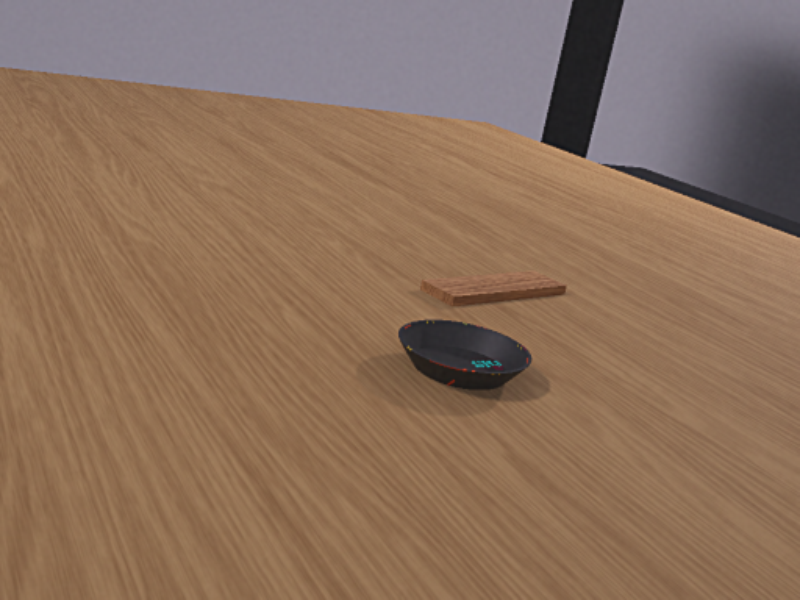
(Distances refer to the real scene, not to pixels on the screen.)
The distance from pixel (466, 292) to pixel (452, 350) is 9.0 centimetres.
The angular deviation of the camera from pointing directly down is 72°.
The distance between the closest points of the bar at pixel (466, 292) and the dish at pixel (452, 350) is 6.3 centimetres.
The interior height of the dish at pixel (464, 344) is 1.1 centimetres.
